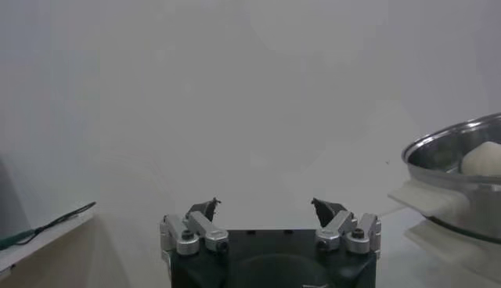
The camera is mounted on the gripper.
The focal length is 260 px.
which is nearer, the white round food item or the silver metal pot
white round food item
